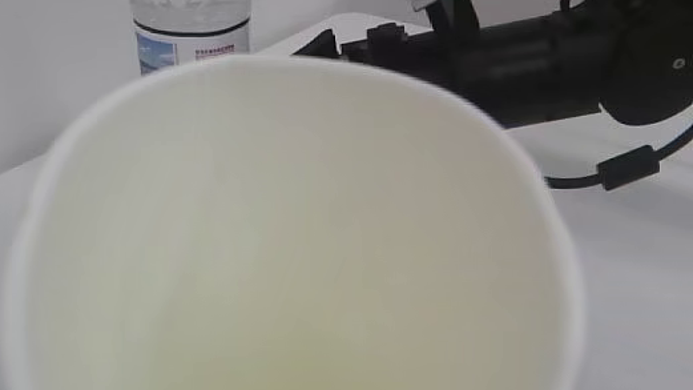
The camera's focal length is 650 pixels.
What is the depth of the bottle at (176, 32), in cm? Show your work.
Real span ≈ 6.4 cm
Edges: (135, 32), (249, 32)
Span in the image = 249 - 135 = 114 px
Distance from the camera = focal length * real span / span in the image = 650 * 6.4 / 114 = 36.5 cm
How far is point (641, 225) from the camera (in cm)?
43.7
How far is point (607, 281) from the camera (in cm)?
39.2
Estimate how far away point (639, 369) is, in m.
0.337
